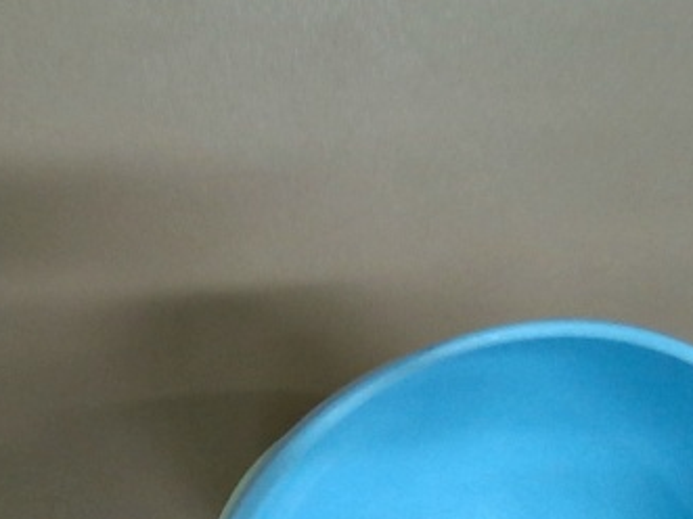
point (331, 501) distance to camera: 6in.
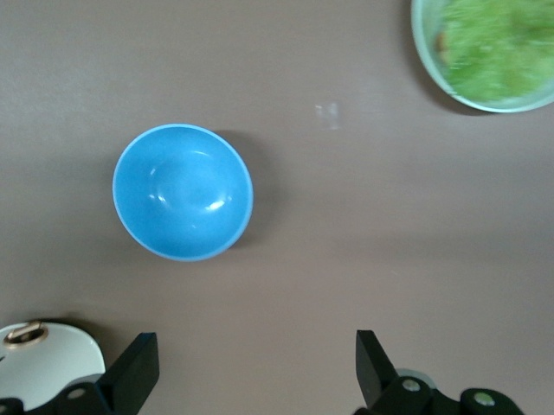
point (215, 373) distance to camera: 17in.
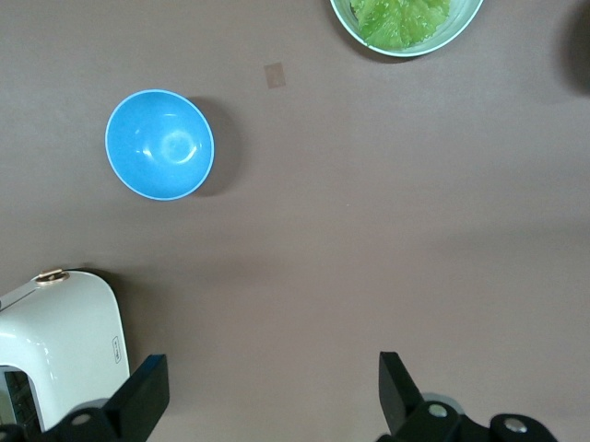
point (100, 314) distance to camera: 19in.
